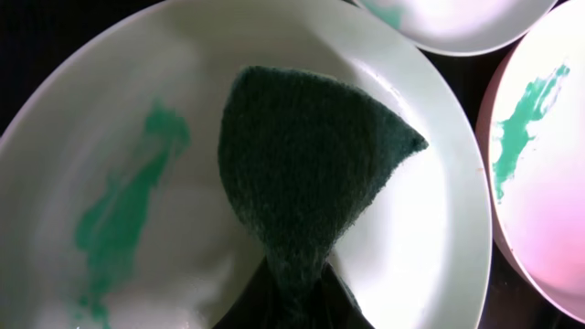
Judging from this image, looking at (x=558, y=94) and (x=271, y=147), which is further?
(x=558, y=94)

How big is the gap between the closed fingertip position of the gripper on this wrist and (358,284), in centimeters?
4.8

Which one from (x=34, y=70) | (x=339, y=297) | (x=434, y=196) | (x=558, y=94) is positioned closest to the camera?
(x=339, y=297)

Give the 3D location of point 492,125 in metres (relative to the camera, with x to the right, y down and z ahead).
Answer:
(0.094, -0.019, 0.140)

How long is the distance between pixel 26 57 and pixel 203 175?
0.064 metres

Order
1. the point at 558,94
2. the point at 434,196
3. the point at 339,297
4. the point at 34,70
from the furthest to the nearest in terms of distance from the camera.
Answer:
the point at 558,94, the point at 434,196, the point at 34,70, the point at 339,297

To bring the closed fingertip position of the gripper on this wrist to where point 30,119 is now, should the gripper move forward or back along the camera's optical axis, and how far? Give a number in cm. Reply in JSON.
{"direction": "back", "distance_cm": 2.1}

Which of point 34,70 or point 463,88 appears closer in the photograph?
point 34,70

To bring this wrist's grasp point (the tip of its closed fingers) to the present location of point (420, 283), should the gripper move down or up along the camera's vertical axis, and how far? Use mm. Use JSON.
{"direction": "down", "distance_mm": 20}

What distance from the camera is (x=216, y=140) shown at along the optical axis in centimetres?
11.0

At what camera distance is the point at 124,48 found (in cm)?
8.4

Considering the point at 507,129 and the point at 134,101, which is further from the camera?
the point at 507,129

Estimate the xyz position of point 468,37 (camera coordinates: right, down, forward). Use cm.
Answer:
(8.6, -6.3, 14.6)

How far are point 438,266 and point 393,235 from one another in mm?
25

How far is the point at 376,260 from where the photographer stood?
13.3 cm

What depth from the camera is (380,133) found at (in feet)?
0.269

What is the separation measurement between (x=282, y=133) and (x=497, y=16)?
0.148m

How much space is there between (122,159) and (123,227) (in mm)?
22

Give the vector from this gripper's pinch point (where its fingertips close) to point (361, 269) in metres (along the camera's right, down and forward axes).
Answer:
(0.030, 0.012, 0.035)

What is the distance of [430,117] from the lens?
13.2cm

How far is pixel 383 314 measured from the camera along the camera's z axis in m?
0.131

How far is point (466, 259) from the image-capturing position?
0.134 metres

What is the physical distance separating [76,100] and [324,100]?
0.068 meters

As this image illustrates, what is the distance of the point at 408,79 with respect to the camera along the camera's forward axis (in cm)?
12.6

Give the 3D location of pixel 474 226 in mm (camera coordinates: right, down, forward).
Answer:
(82, 28, 135)

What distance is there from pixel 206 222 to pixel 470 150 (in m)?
0.117

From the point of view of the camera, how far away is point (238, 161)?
3.13 inches
